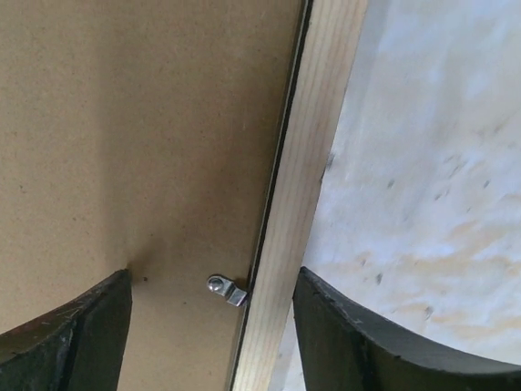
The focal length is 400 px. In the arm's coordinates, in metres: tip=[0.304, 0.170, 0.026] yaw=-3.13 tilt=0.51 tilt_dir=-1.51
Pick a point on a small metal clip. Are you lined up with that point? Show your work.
Small metal clip: at (221, 286)
Going straight down, the gripper lands at: (210, 271)
Gap right in the picture ≈ 0.004 m
Gap up in the picture ≈ -0.006 m
Picture right, in the arm's axes = (cos(yaw), sin(yaw)) = (cos(-3.13), sin(-3.13)) = (-1.000, -0.012)
Picture up, in the arm's axes = (-sin(yaw), cos(yaw)) = (0.012, -1.000)
Move = gap right × picture right + gap up × picture up = 0.004 × (-1.000, -0.012) + (-0.006) × (0.012, -1.000) = (-0.004, 0.006) m
Goal = tip + move = (0.304, 0.170) + (-0.004, 0.006) = (0.300, 0.176) m
Length of the move = √((-0.004)² + 0.006²) = 0.007 m
Lined up (within 0.02 m)? 0.007 < 0.02, so yes
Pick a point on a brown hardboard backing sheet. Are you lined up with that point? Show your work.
Brown hardboard backing sheet: at (55, 127)
Going straight down, the gripper lands at: (210, 271)
Gap right in the picture ≈ -0.051 m
Gap up in the picture ≈ 0.055 m
Picture right, in the arm's axes = (cos(yaw), sin(yaw)) = (cos(-3.13), sin(-3.13)) = (-1.000, -0.012)
Picture up, in the arm's axes = (-sin(yaw), cos(yaw)) = (0.012, -1.000)
Move = gap right × picture right + gap up × picture up = -0.051 × (-1.000, -0.012) + 0.055 × (0.012, -1.000) = (0.052, -0.054) m
Goal = tip + move = (0.304, 0.170) + (0.052, -0.054) = (0.356, 0.116) m
Length of the move = √(0.052² + (-0.054)²) = 0.075 m
Lined up (within 0.02 m)? 0.075 ≥ 0.02, so no
